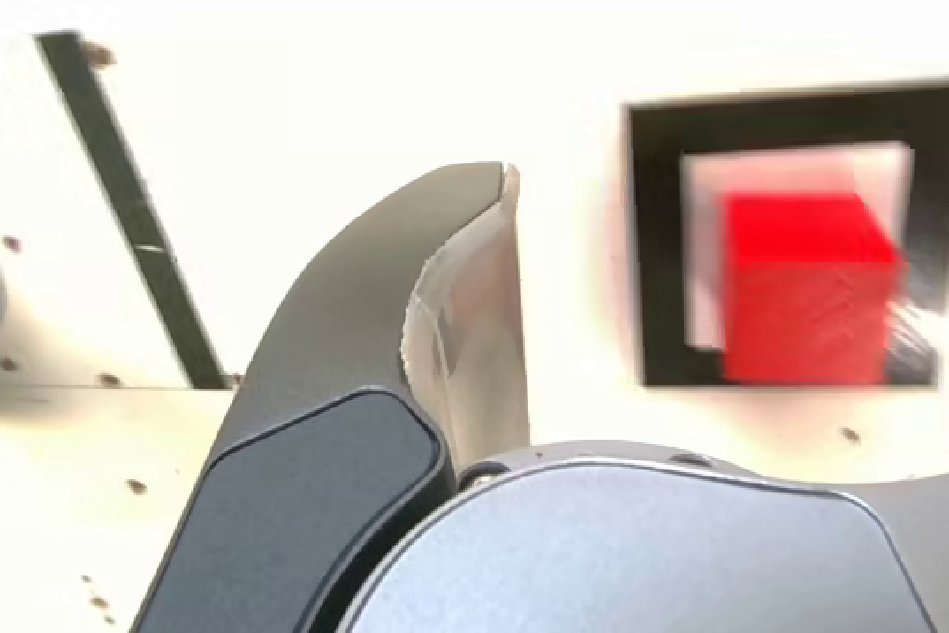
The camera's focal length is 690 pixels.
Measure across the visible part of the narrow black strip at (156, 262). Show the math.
Physical size ~ 14.8 cm
Endpoints: (55, 34), (211, 387)
Apparent size = sqrt((211 - 55)**2 + (387 - 34)**2) = 386 px
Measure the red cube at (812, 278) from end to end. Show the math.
Physical size ~ 5.5 cm
Endpoints: (812, 195), (812, 384)
Apparent size = 384 - 195 = 189 px
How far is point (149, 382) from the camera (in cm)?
29.8
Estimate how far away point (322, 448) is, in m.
0.069
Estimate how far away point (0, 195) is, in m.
0.263
